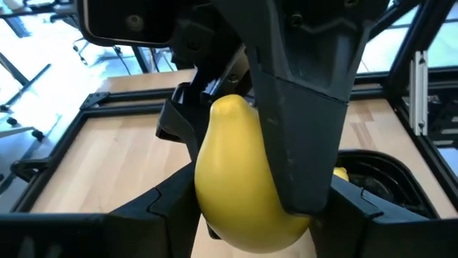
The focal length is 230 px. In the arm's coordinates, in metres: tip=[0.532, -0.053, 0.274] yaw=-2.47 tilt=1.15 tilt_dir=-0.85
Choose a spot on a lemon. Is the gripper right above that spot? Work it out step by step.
Lemon: at (243, 180)
Spot straight below the gripper: (252, 171)
Offset right in the picture ≈ -0.002 m
Offset up in the picture ≈ -0.022 m
Picture right, in the arm's axes = (cos(yaw), sin(yaw)) = (cos(-2.47), sin(-2.47)) = (-0.783, -0.622)
Picture up, in the arm's axes = (-sin(yaw), cos(yaw)) = (0.622, -0.783)
Move = offset right × picture right + offset up × picture up = -0.002 × (-0.783, -0.622) + (-0.022) × (0.622, -0.783) = (-0.012, 0.018) m
Goal = tip + move = (0.532, -0.053) + (-0.012, 0.018) = (0.520, -0.035) m
Length of the move = √((-0.012)² + 0.018²) = 0.022 m
Lined up (within 0.02 m)? 0.022 ≥ 0.02, so no
